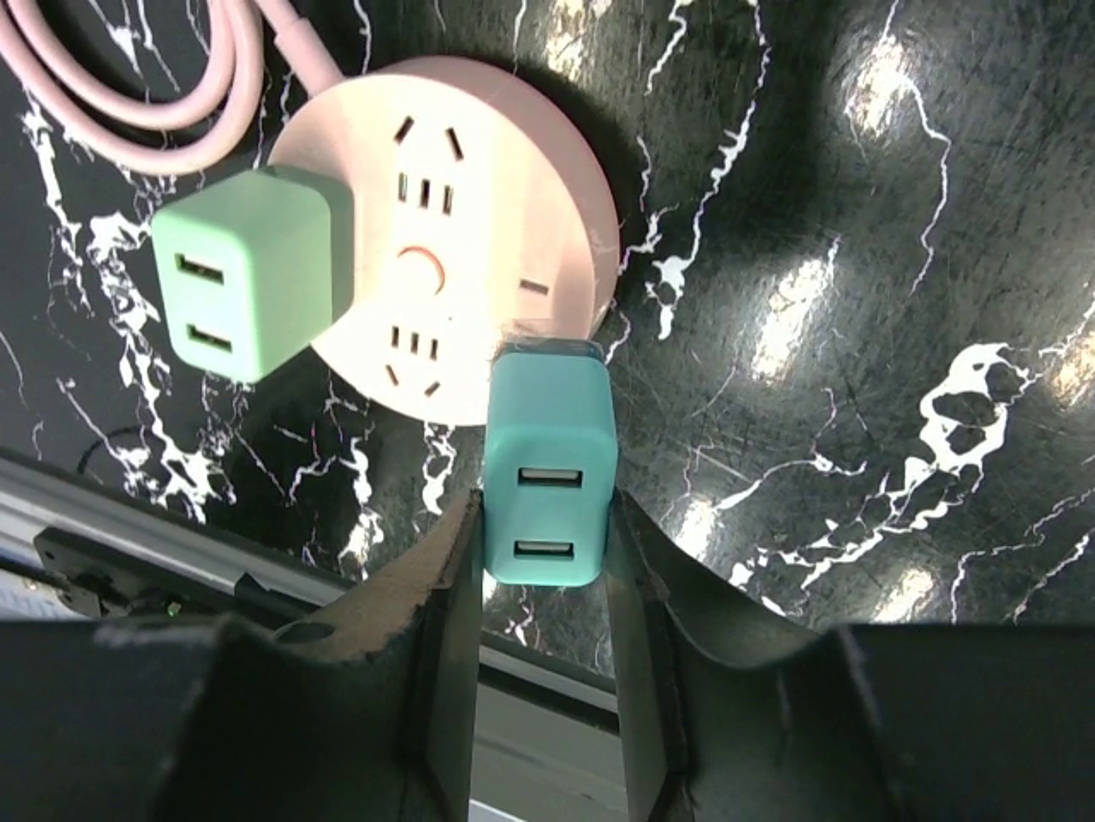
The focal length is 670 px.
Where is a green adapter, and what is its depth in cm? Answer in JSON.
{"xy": [240, 274], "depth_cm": 14.6}
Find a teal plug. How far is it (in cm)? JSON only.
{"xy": [550, 488], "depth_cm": 13.0}
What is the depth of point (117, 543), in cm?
36.9
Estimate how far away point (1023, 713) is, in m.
0.03
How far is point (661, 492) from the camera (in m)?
0.24
